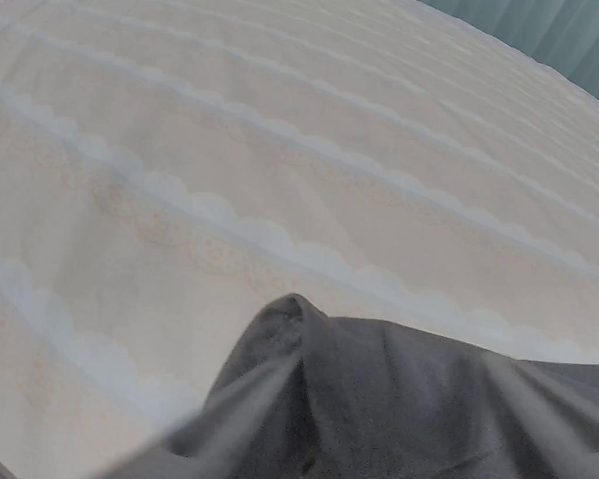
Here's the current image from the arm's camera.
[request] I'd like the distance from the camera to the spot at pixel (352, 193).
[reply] Maybe 16.0cm.
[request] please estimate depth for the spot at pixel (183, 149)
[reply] The spot at pixel (183, 149) sits about 16.1cm away.
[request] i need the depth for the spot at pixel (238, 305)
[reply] The camera is 11.7cm from the spot at pixel (238, 305).
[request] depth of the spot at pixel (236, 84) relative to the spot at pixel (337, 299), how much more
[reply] Close to 8.5cm.
